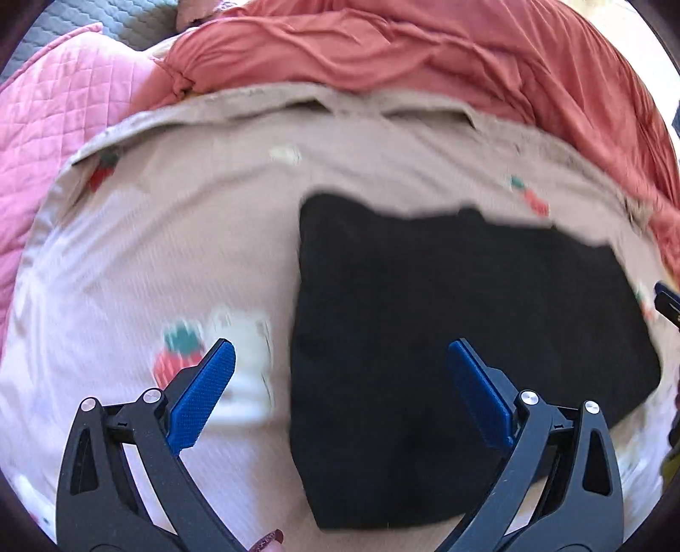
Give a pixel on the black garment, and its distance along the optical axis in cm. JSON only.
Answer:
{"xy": [446, 323], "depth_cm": 15.0}

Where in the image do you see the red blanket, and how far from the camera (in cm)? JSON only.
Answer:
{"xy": [425, 55], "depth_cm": 29.2}

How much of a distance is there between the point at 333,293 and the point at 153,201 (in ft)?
0.698

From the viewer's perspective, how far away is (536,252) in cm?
19.8

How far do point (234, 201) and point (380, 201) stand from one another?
134 mm

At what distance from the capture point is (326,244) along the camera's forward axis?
15.8 cm

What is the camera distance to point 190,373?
0.263ft

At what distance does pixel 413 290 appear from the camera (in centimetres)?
15.8

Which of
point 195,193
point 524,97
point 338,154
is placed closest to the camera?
point 195,193

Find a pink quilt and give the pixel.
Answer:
[63, 111]

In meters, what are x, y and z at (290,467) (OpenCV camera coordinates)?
(-0.028, 0.115, 0.118)

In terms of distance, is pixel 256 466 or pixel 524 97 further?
pixel 524 97

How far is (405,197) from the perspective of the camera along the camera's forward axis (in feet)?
0.784

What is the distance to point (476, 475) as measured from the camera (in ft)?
0.326

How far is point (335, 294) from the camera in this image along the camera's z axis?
0.487 ft

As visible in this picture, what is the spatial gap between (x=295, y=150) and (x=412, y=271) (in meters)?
0.189

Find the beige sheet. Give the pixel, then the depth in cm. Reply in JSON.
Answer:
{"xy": [203, 238], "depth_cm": 19.7}

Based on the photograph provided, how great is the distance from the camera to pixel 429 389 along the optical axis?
12.7 cm

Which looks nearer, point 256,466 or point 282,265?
point 256,466

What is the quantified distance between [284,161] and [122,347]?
0.230 metres

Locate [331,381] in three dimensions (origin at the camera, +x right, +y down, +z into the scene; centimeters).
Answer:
(-0.4, 5.7, 12.6)
